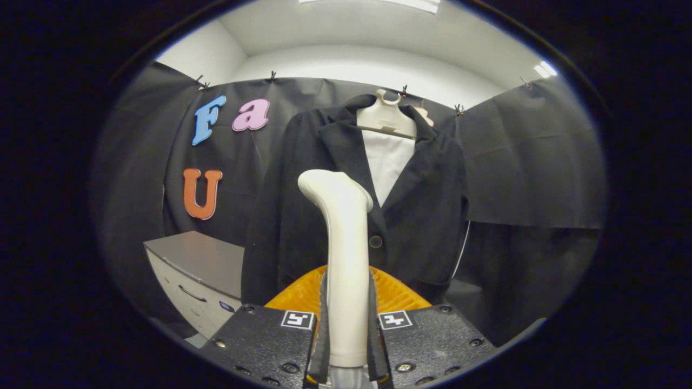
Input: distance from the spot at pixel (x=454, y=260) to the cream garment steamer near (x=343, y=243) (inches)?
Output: 11.8 inches.
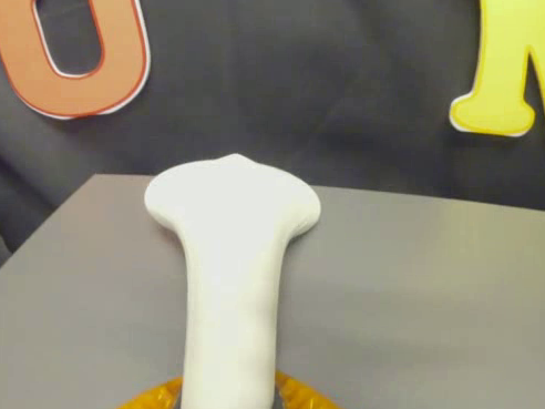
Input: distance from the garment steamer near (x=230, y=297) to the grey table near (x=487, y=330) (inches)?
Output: 4.7 inches.
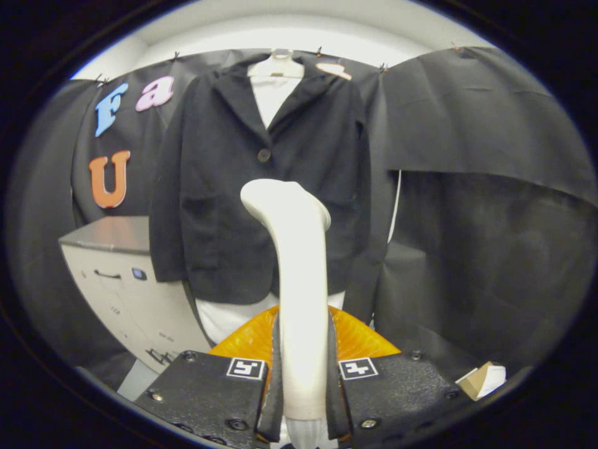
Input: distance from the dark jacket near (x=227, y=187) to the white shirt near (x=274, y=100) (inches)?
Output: 9.0 inches.
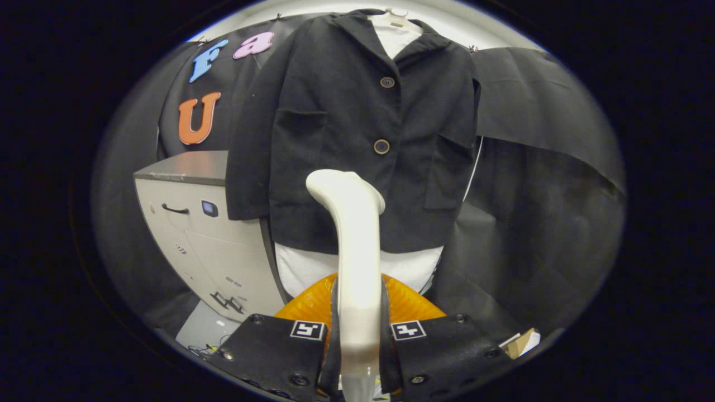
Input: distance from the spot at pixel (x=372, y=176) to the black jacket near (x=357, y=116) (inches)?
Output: 4.1 inches.
